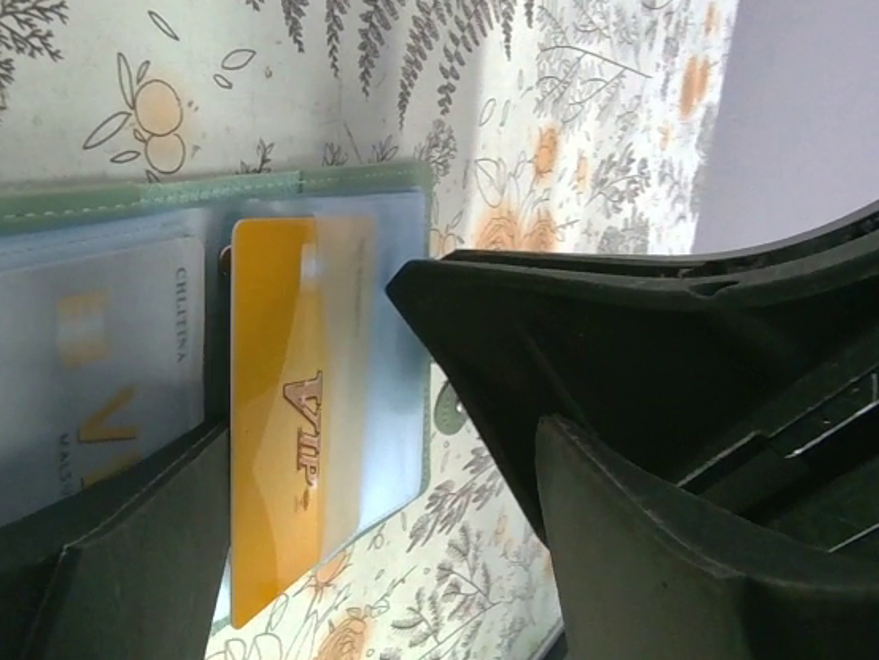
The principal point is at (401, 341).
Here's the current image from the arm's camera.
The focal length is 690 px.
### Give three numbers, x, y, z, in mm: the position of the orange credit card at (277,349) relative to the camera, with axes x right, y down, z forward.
(-26, 2, 146)

